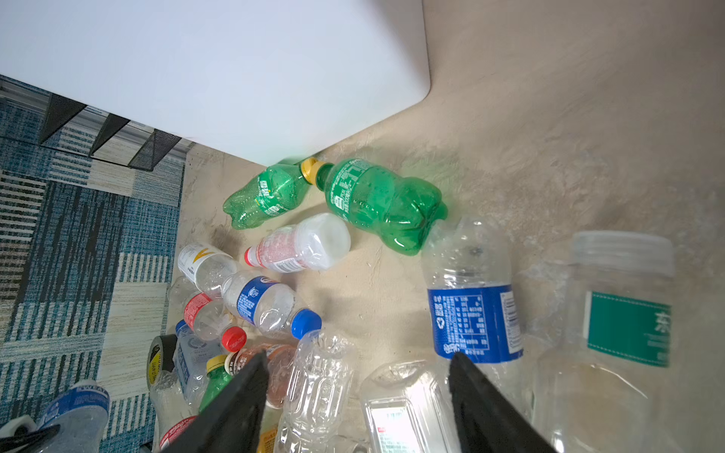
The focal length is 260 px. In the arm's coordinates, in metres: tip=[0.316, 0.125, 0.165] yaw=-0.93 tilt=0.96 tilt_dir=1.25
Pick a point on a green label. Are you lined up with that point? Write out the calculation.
Green label: pixel (625, 324)
Spot straight below the gripper: (447, 339)
Offset right in the picture ≈ 0.085 m
Offset up in the picture ≈ 0.012 m
Picture right, in the arm's axes = (cos(yaw), sin(yaw)) = (cos(-0.93), sin(-0.93)) = (0.598, -0.802)
Picture up, in the arm's axes = (-sin(yaw), cos(yaw)) = (0.802, 0.598)
Move = offset right × picture right + offset up × picture up = 0.085 × (0.598, -0.802) + 0.012 × (0.802, 0.598) = (0.060, -0.061) m
New position = tip + move = (0.316, 0.125) + (0.060, -0.061) = (0.376, 0.064) m
Length of the move = √(0.060² + (-0.061)²) = 0.086 m
Lined up (within 0.02 m)? 0.086 ≥ 0.02, so no
